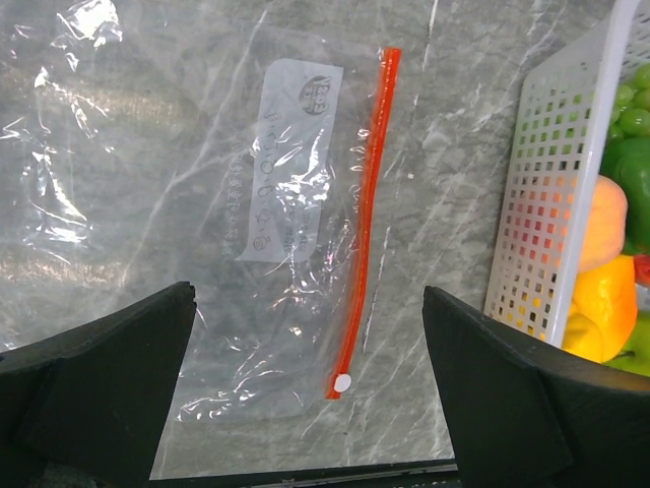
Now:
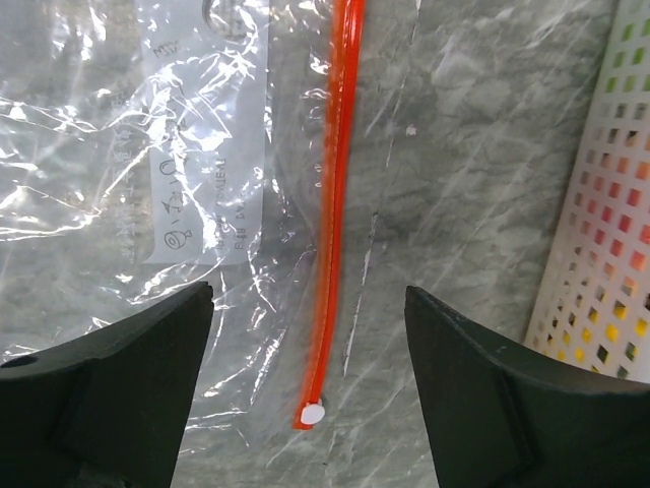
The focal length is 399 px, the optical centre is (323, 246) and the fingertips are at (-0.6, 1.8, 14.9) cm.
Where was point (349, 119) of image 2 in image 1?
[378, 166]
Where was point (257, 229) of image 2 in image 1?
[314, 237]
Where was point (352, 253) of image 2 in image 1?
[373, 256]
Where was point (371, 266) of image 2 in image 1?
[384, 266]
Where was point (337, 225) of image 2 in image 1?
[367, 235]
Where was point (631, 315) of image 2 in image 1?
[545, 288]
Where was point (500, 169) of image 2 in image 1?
[461, 202]
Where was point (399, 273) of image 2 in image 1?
[402, 272]
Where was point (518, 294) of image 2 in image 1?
[475, 288]
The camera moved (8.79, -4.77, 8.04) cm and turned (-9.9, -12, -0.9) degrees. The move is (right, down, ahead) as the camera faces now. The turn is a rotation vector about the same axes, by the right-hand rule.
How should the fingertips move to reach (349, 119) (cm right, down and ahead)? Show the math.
In image 1: (378, 166)
Lens distortion: small
Corrected for the turn = (378, 166) rotated by (9.9, 12, 0.9) degrees = (475, 86)
Disparity in x = 475 − 349 = 126 px
Pixels from centre = 475 − 323 = 152 px
Depth = (focal length × move right − pixels from centre × move ahead) ÷ disparity = (399 × 8.79 − 152 × 8.04) ÷ 126 = (3507.21 − 1222.08) ÷ 126 = 2285.13 ÷ 126 = 18.1 cm
Right of the camera = (x − centre x) × depth ÷ focal length = (349 − 323) × 18.1 ÷ 399 = 1.2 cm
Down from the camera = (y − centre y) × depth ÷ focal length = (119 − 246) × 18.1 ÷ 399 = -5.8 cm
Offset = (right, down, depth) − fingertips = (1.2, -5.8, 18.1) − (-0.6, 1.8, 14.9) = (1.8, -7.6, 3.2) cm
Between the fingers? no
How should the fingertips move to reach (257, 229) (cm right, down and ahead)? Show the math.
In image 1: (314, 237)
Lens distortion: small
Corrected for the turn = (314, 237) rotated by (9.9, 12, 0.9) degrees = (400, 167)
Disparity in x = 400 − 257 = 143 px
Pixels from centre = 400 − 323 = 77 px
Depth = (focal length × move right − pixels from centre × move ahead) ÷ disparity = (399 × 8.79 − 77 × 8.04) ÷ 143 = (3507.21 − 619.08) ÷ 143 = 2888.13 ÷ 143 = 20.2 cm
Right of the camera = (x − centre x) × depth ÷ focal length = (257 − 323) × 20.2 ÷ 399 = -3.3 cm
Down from the camera = (y − centre y) × depth ÷ focal length = (229 − 246) × 20.2 ÷ 399 = -0.9 cm
Offset = (right, down, depth) − fingertips = (-3.3, -0.9, 20.2) − (-0.6, 1.8, 14.9) = (-2.7, -2.7, 5.3) cm
Between the fingers? no
